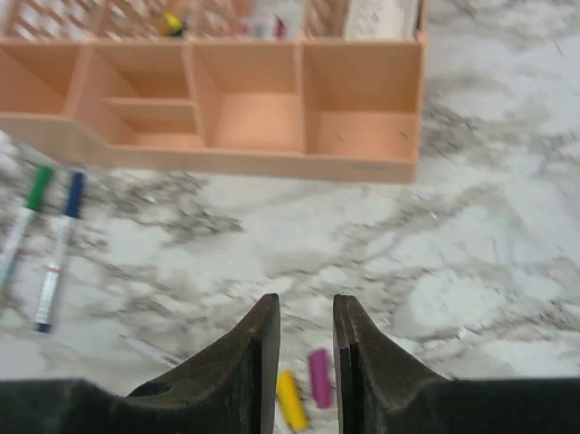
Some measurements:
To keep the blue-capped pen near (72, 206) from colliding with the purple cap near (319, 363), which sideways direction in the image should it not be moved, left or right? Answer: right
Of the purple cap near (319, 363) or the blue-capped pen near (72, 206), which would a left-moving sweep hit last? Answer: the blue-capped pen
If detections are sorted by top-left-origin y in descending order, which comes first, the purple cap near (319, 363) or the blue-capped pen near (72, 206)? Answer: the purple cap
